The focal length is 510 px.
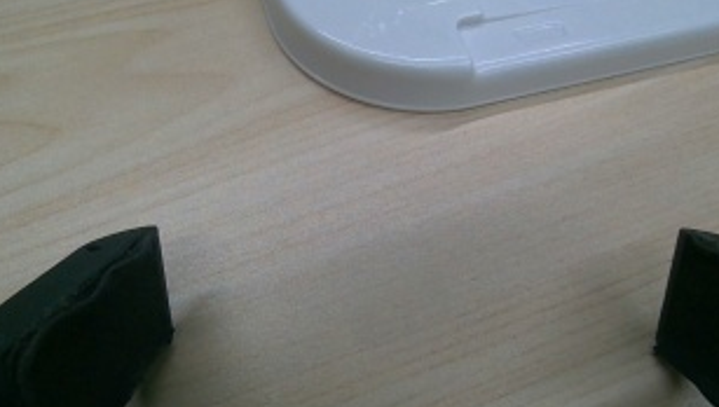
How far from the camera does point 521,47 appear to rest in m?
0.117

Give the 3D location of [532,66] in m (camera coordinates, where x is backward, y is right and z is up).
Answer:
(-0.117, 0.040, 0.031)

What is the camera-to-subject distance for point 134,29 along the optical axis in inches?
5.37

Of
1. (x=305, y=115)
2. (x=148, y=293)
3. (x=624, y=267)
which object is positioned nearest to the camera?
(x=148, y=293)

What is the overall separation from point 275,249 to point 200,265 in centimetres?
1.6

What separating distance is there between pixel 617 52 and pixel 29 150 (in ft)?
0.457

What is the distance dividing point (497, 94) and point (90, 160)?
9.5 centimetres

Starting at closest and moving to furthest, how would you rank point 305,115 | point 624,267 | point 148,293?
point 148,293, point 624,267, point 305,115

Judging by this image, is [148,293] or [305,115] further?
[305,115]

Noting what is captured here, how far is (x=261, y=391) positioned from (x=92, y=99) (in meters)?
0.083

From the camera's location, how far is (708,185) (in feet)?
0.361

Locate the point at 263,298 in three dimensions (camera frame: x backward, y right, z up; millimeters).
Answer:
(-101, -19, -19)

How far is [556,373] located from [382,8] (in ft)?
0.287

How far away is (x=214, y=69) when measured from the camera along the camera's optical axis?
129 millimetres

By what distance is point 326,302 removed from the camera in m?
0.100

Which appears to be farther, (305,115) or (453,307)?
(305,115)

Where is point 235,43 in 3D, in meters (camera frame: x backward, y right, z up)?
(-0.133, -0.032, 0.041)

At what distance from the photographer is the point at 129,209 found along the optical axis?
11.1 cm

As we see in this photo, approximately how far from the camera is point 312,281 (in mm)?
102

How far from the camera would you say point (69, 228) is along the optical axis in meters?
0.109

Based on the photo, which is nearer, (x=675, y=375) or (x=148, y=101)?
(x=675, y=375)

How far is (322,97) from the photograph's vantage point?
0.124 meters

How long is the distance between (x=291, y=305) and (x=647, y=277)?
0.235ft
